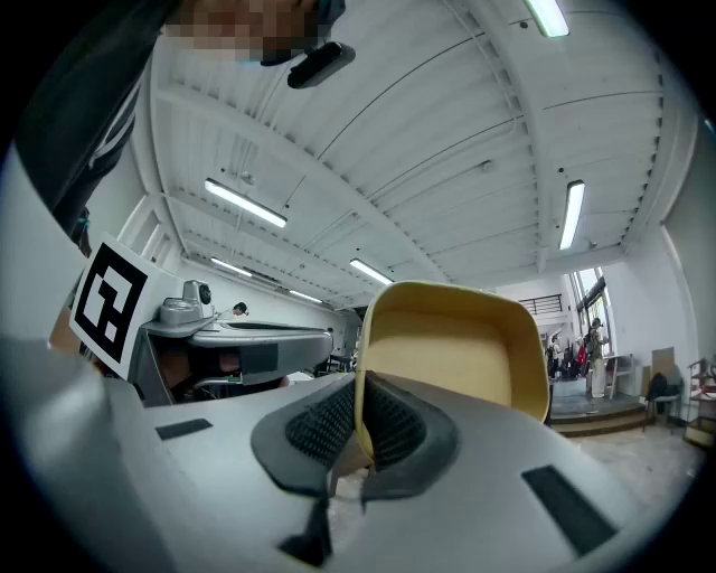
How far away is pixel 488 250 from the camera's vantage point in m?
2.804

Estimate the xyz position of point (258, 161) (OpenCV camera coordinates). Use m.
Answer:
(-1.361, -1.636, 1.730)

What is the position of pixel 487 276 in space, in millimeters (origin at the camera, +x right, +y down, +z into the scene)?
(3052, -216, 3595)

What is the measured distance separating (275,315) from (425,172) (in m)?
5.675

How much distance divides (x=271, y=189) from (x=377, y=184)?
159.8 cm

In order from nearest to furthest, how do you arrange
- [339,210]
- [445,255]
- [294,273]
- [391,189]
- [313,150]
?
[313,150] < [391,189] < [339,210] < [445,255] < [294,273]

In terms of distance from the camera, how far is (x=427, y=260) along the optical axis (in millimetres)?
3351

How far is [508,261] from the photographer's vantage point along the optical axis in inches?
116.57

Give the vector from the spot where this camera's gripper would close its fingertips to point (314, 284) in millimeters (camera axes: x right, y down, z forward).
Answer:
(-1597, -86, 5498)

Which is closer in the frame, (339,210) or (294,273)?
(339,210)

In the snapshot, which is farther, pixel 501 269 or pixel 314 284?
pixel 314 284

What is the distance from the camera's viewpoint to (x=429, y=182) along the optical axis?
185.7 cm

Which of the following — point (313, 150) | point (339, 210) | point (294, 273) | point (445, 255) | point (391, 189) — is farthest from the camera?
point (294, 273)

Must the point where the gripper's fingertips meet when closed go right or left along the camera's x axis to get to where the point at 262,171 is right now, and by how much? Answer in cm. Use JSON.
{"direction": "left", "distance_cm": 137.6}

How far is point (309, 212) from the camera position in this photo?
2.606 metres

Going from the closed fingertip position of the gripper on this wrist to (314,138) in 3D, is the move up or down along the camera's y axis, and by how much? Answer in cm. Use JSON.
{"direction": "up", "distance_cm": 169.7}

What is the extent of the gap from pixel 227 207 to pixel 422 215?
11.513 ft

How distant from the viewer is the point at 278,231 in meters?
3.156

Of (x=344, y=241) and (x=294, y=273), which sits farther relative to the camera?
(x=294, y=273)

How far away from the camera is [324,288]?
574.1cm

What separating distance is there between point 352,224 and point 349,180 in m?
0.841

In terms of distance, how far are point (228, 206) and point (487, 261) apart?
531.8 cm

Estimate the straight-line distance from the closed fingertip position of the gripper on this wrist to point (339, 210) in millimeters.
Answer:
2747

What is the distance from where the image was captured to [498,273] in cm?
339.3

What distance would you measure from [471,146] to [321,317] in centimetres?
611.3

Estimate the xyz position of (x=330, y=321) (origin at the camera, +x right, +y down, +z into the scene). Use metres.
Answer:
(-1.190, 1.351, 6.210)

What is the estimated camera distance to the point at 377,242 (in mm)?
3179
